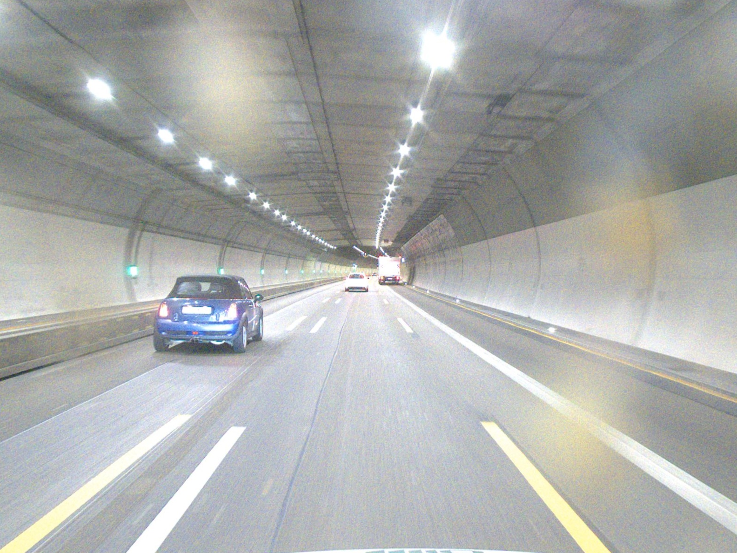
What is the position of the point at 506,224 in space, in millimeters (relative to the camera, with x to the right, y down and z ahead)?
(5515, -1972, 29795)

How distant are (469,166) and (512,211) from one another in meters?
2.79

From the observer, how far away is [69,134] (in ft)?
63.6

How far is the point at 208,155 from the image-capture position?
24.6 meters

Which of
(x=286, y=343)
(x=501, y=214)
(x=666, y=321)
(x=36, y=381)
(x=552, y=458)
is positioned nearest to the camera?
(x=552, y=458)

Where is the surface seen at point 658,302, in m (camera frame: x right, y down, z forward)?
(5.84, 0.49, 15.02)

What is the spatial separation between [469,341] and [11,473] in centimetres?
1219

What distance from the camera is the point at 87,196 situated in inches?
997

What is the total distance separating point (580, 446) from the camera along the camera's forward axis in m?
6.71

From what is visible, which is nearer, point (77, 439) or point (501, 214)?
point (77, 439)

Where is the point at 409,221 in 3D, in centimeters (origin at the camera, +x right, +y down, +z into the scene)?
(306, -391, 5583)

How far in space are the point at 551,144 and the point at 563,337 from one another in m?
4.87

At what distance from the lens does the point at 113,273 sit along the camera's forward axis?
2983 centimetres

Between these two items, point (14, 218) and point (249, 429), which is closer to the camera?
point (249, 429)

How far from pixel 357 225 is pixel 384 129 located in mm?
44868

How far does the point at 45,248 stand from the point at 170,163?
4796 mm

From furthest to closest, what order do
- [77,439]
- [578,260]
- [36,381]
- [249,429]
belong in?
[578,260] → [36,381] → [249,429] → [77,439]

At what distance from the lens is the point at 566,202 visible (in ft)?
68.8

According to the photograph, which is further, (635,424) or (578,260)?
(578,260)

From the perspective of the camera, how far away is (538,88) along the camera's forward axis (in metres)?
15.1

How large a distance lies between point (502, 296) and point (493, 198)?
4074 millimetres

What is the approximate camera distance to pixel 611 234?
18.0 m

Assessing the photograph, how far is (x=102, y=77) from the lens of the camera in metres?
14.7
